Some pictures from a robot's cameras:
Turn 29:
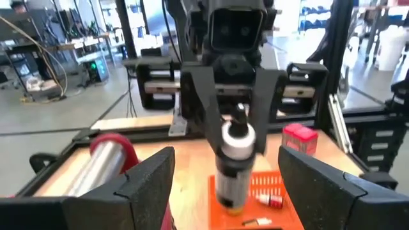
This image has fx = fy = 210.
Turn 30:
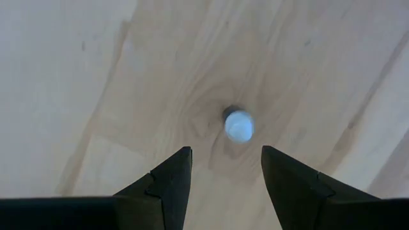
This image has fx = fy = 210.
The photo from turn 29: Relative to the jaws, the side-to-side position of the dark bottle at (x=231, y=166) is 0.9 centimeters right.
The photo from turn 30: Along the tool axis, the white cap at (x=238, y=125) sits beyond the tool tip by 2.4 centimeters.
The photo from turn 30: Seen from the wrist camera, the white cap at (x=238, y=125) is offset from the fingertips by 1.0 centimeters right.
